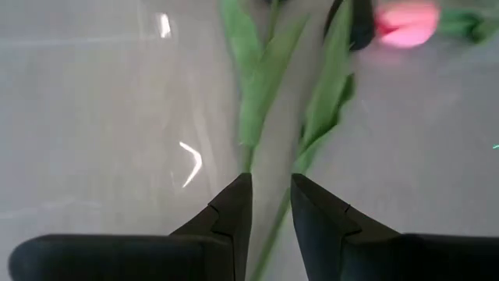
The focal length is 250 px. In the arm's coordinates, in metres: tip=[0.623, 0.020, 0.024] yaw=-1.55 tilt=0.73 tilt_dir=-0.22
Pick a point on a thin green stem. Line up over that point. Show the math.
Thin green stem: at (269, 242)
Spot straight below the gripper: (259, 196)
Gap right in the picture ≈ 0.006 m
Gap up in the picture ≈ -0.023 m
Picture right, in the arm's axes = (cos(yaw), sin(yaw)) = (cos(-1.55), sin(-1.55)) = (0.021, -1.000)
Picture up, in the arm's axes = (-sin(yaw), cos(yaw)) = (1.000, 0.021)
Move = gap right * picture right + gap up * picture up = 0.006 * (0.021, -1.000) + (-0.023) * (1.000, 0.021) = (-0.023, -0.006) m
Target = tip + move = (0.623, 0.020) + (-0.023, -0.006) = (0.600, 0.014) m
Distance to move = sqrt((-0.023)^2 + (-0.006)^2) = 0.024 m
Lined up before moving (within 0.02 m)? 0.024 >= 0.02, so no
